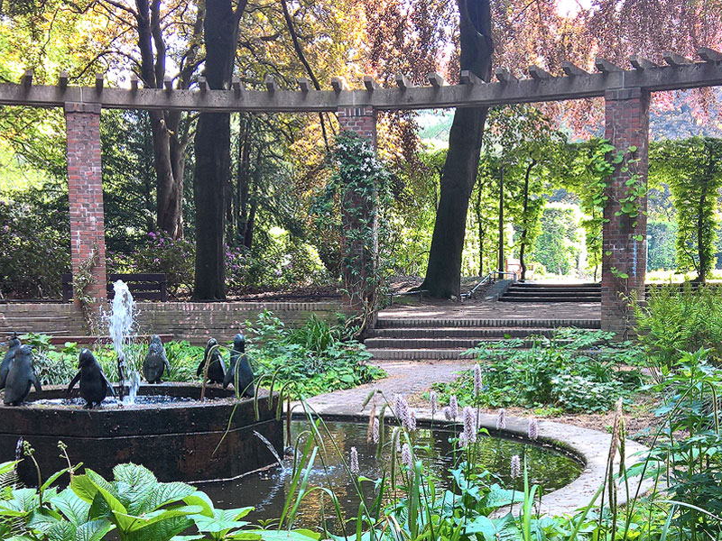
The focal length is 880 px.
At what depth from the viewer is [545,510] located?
3652mm

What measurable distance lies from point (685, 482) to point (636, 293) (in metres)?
8.34

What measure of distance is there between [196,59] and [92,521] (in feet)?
60.3

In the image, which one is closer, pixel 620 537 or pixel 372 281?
pixel 620 537

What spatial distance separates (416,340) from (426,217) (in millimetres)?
13748

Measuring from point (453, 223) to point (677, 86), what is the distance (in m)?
6.46

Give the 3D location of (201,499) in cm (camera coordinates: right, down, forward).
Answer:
(-27, 38, 149)

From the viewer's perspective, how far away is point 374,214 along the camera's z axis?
11.6 meters

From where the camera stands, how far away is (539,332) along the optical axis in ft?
36.7

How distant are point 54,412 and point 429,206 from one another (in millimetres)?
20811

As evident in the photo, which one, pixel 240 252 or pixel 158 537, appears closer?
pixel 158 537

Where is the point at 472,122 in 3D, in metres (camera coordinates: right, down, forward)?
(2.03, -2.69, 15.85)

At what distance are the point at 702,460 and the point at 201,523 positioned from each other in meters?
1.56

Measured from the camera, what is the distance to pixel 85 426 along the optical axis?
510 centimetres

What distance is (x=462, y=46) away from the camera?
15.7m

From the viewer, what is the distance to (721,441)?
2209 mm

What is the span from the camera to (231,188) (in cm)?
2291

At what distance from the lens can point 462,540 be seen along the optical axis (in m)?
2.11

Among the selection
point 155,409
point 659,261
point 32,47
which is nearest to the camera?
point 155,409

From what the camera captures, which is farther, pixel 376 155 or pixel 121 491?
pixel 376 155

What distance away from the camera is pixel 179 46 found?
21618 millimetres

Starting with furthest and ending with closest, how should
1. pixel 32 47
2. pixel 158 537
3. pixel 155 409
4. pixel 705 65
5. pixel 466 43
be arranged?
pixel 32 47
pixel 466 43
pixel 705 65
pixel 155 409
pixel 158 537

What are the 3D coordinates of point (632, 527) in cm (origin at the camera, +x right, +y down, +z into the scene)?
(81, 77, 260)
